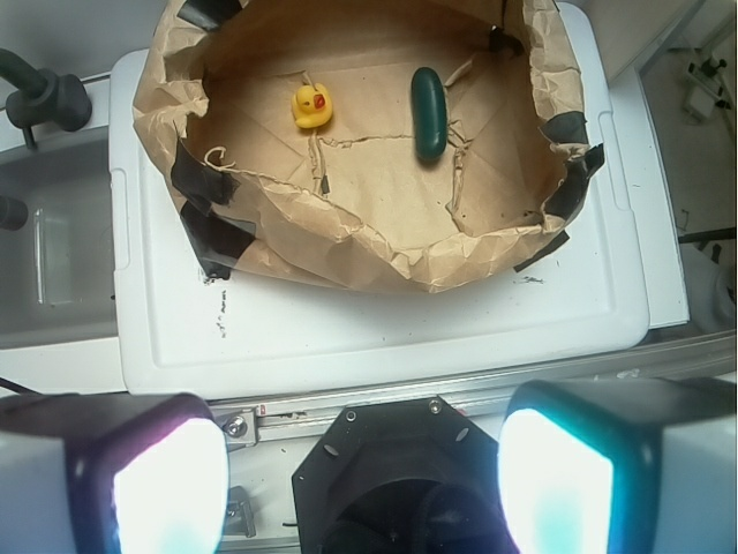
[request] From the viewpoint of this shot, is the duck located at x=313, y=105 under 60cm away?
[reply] yes
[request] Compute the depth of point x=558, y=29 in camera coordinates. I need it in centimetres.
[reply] 18.7
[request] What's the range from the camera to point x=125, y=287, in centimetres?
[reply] 30.2
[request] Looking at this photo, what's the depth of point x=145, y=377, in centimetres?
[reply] 29.5
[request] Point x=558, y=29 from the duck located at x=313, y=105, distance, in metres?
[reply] 0.172
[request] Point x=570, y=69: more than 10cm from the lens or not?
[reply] yes
